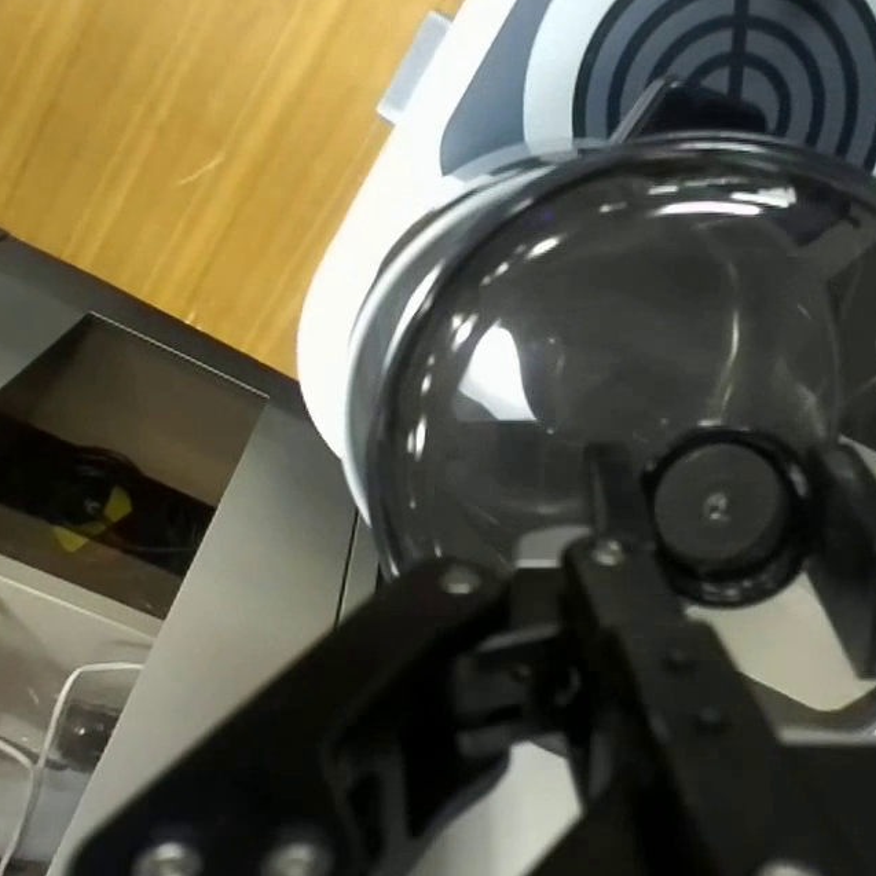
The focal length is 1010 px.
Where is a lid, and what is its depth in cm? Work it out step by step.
Location: (700, 307)
Edge pixels: (671, 137), (699, 565)
Apparent size = √((699 − 671)² + (565 − 137)²) = 429 px
Actual size ≈ 7.3 cm
Distance = focal length × actual size / apparent size = 1010 × 7.3 / 429 = 17.2 cm
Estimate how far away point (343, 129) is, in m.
0.797
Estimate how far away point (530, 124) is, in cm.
27.9
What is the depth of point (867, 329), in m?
0.176
